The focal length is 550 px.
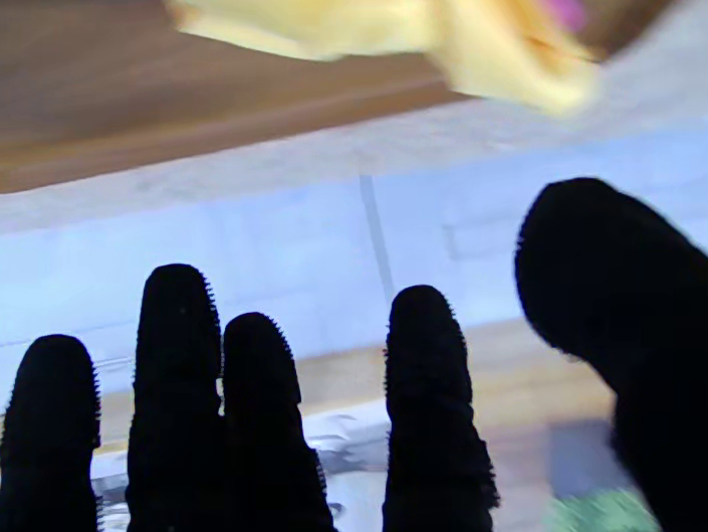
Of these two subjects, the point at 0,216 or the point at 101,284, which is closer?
the point at 0,216

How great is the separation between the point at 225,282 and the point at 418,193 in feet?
0.511

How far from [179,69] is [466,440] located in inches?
5.83

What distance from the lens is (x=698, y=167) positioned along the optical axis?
43.6 cm

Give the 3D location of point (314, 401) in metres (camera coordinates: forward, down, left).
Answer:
(0.380, 0.095, 0.028)

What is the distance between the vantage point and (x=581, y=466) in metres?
0.398

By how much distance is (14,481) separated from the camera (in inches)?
3.73

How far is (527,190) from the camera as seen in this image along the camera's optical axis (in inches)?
16.65

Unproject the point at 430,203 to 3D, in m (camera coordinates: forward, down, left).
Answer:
(0.416, -0.045, -0.054)

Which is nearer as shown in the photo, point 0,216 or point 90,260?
point 0,216

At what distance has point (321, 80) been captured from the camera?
21.2 cm

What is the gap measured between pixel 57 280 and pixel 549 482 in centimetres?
38.0

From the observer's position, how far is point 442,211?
41.6cm

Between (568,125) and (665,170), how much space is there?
117mm

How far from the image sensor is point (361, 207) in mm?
411

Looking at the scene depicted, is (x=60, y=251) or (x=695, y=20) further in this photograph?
(x=60, y=251)

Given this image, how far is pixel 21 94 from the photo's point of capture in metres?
0.177

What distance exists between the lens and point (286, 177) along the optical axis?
366 millimetres

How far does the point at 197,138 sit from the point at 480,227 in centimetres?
24.2

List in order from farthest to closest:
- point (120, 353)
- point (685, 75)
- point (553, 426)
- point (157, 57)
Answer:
point (553, 426) → point (120, 353) → point (685, 75) → point (157, 57)

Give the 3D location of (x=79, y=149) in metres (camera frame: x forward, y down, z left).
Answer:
(0.226, -0.050, 0.118)

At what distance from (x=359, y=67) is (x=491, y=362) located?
0.259 meters

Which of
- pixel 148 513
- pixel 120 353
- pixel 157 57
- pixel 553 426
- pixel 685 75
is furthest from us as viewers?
pixel 553 426
